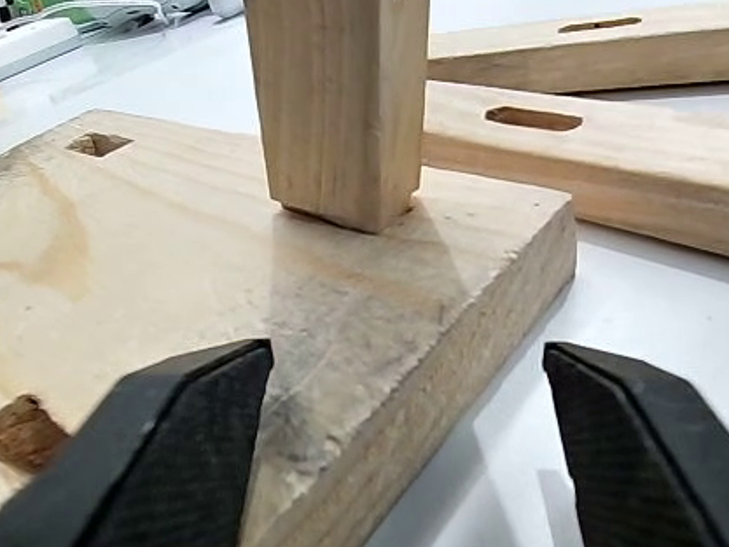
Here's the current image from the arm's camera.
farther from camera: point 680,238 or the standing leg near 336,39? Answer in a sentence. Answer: Point 680,238, it's more distant.
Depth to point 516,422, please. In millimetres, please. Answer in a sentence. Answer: I'd say 116 mm.
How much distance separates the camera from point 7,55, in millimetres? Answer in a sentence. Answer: It's about 549 mm away.
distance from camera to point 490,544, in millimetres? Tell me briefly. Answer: Close to 95 mm.
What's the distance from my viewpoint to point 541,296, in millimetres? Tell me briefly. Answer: Somewhere near 128 mm.
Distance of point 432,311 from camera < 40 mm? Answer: no
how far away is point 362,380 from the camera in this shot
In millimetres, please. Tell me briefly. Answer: About 95 mm.
